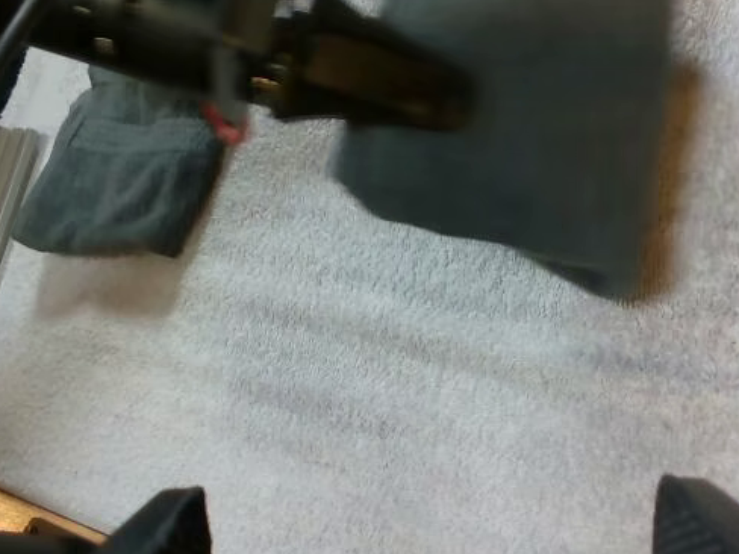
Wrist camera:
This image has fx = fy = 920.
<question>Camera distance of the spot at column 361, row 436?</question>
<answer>16.7 inches</answer>
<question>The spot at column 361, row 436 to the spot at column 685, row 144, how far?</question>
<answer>7.4 inches</answer>
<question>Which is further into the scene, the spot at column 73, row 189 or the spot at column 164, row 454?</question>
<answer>the spot at column 73, row 189</answer>
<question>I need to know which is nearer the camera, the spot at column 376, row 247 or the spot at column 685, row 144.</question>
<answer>the spot at column 685, row 144</answer>
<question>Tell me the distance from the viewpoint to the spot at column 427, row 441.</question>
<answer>15.8 inches</answer>
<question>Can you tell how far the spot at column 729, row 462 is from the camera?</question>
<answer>12.7 inches</answer>
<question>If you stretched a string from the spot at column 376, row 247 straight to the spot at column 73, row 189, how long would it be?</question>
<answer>9.4 inches</answer>
